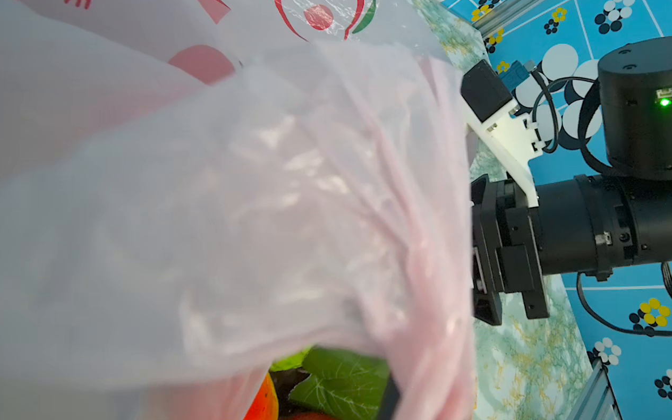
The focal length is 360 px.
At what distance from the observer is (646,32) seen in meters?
0.528

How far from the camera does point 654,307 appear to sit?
1.927 feet

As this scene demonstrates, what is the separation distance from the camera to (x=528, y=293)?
0.192m

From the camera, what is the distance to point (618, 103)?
15.3 cm

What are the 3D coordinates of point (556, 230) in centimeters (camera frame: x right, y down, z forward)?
(13.0, 1.2, 19.2)

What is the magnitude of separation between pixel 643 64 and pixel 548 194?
85mm

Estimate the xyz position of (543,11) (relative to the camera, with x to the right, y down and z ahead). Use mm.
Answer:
(458, -409, 667)

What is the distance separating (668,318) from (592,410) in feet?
0.683

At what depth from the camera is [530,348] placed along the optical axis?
1.706 feet

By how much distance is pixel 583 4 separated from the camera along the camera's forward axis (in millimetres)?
605

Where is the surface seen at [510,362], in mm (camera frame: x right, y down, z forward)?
(240, 193, 482)

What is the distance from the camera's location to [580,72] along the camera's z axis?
2.053 feet

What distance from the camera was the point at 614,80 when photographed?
14.9cm

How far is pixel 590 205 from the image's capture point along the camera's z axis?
0.184m

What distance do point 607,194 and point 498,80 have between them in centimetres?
8.9

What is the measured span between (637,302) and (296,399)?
2.281 feet

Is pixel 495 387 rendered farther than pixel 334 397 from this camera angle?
Yes

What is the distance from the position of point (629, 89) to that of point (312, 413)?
0.808 feet

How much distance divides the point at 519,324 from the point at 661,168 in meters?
0.420
